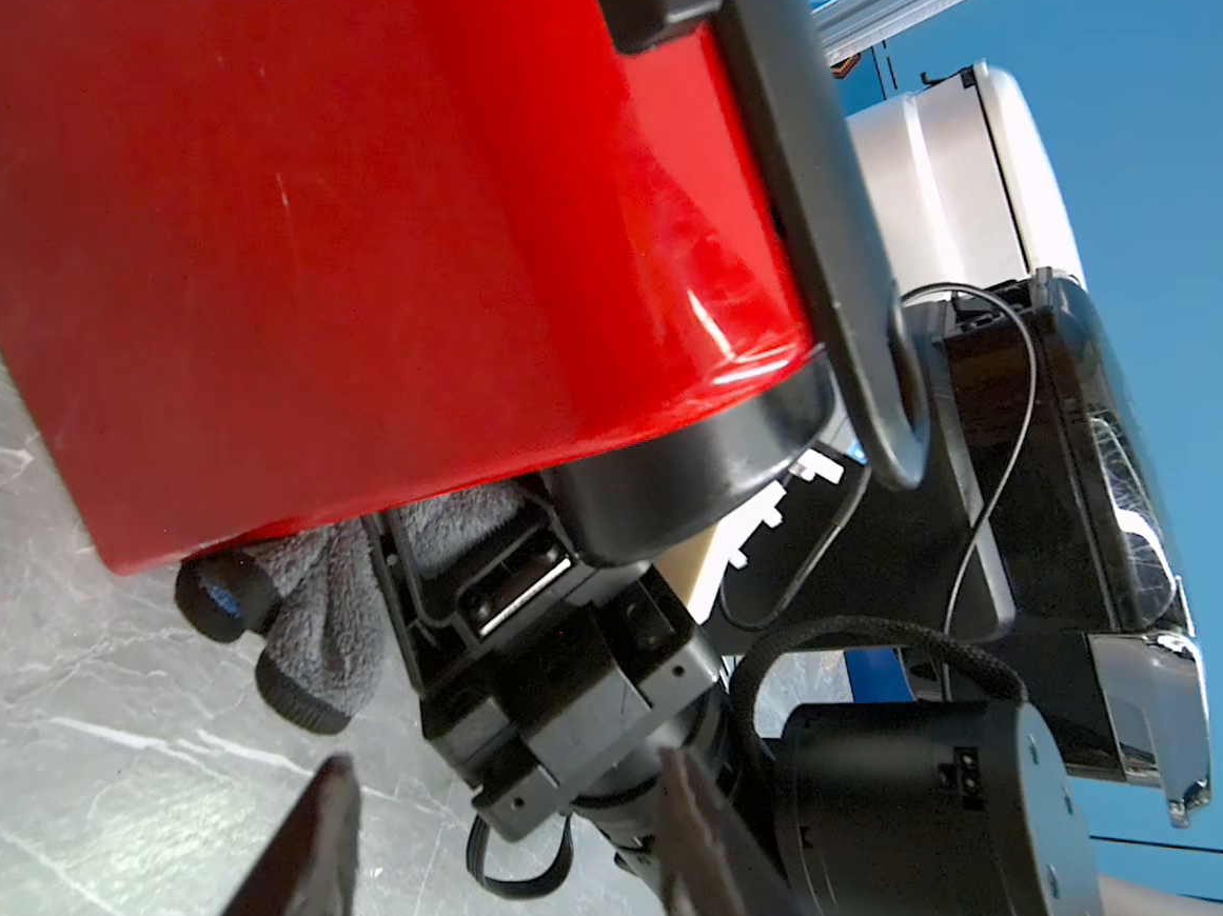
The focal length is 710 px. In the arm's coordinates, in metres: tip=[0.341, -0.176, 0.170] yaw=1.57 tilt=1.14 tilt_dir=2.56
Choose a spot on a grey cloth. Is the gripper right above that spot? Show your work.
Grey cloth: pixel (293, 591)
Spot straight below the gripper: (63, 746)
Offset right in the picture ≈ 0.015 m
Offset up in the picture ≈ 0.033 m
Picture right, in the arm's axes = (cos(yaw), sin(yaw)) = (cos(1.57), sin(1.57)) = (0.001, 1.000)
Picture up, in the arm's axes = (-sin(yaw), cos(yaw)) = (-1.000, 0.001)
Move = offset right · picture right + offset up · picture up = 0.015 · (0.001, 1.000) + 0.033 · (-1.000, 0.001) = (-0.033, 0.015) m
New position = tip + move = (0.341, -0.176) + (-0.033, 0.015) = (0.308, -0.161) m
Length of the move = √((-0.033)² + 0.015²) = 0.036 m
Lined up (within 0.02 m)? 0.036 ≥ 0.02, so no
